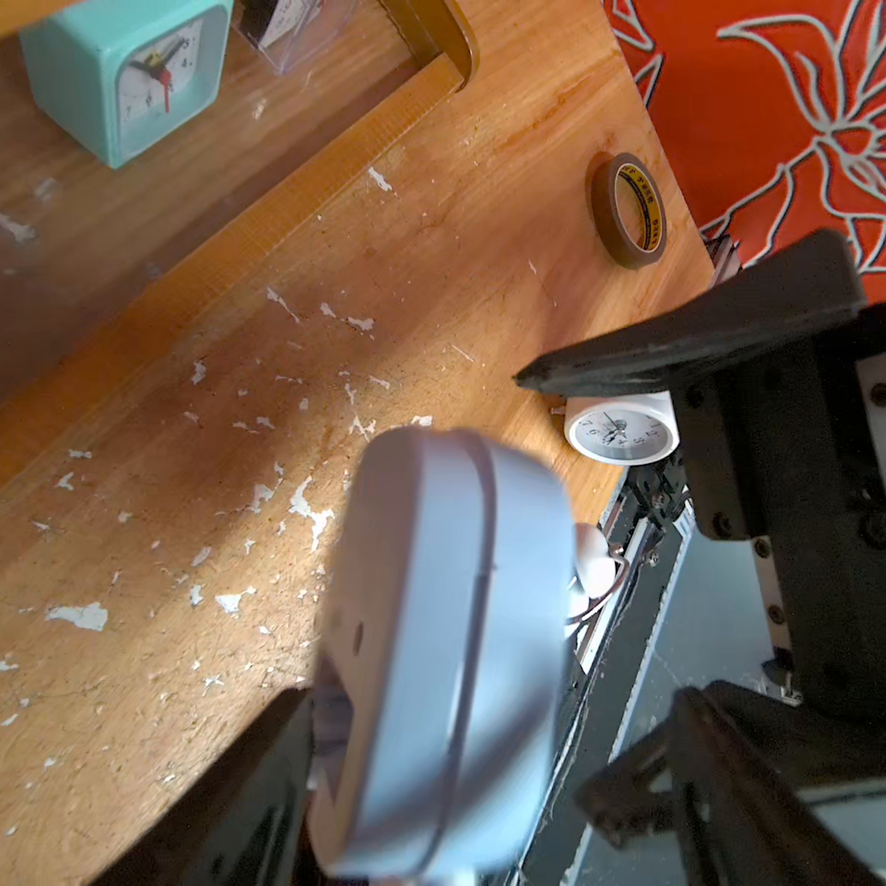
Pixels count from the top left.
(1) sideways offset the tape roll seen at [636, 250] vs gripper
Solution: right 141 millimetres
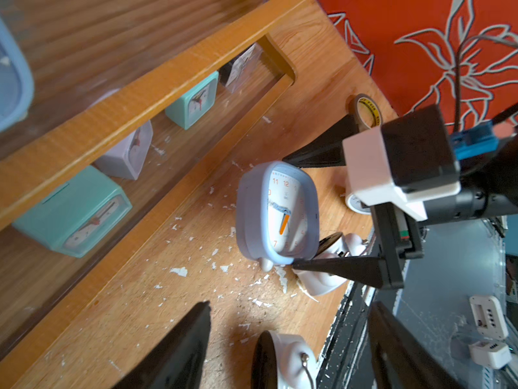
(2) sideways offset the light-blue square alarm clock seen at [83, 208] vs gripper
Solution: left 157 millimetres
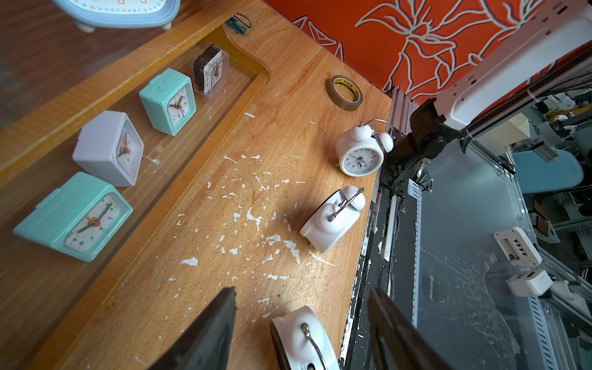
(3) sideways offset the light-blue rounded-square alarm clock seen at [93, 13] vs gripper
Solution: left 152 millimetres
